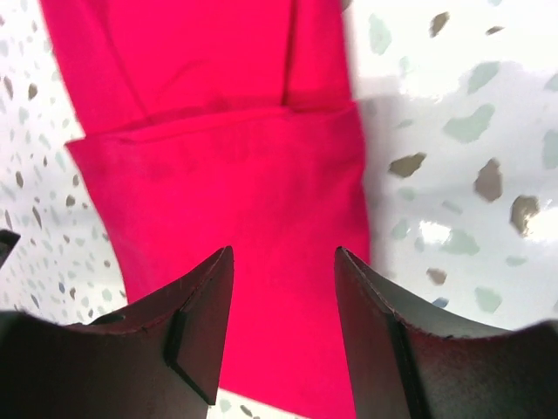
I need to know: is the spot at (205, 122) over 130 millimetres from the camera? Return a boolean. true
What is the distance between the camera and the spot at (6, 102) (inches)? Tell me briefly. From the viewpoint of this photo, the spot at (6, 102) is 13.5 inches away.
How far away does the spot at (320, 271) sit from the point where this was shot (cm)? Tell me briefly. The spot at (320, 271) sits 22.0 centimetres from the camera.
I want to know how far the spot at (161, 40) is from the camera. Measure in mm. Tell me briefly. The spot at (161, 40) has a depth from the camera of 223 millimetres.
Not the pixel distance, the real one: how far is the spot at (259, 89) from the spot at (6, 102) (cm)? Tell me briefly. As the crow flies, the spot at (259, 89) to the spot at (6, 102) is 30.5 centimetres.
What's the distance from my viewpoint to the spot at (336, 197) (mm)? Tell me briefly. In camera coordinates, the spot at (336, 197) has a depth of 199 millimetres.
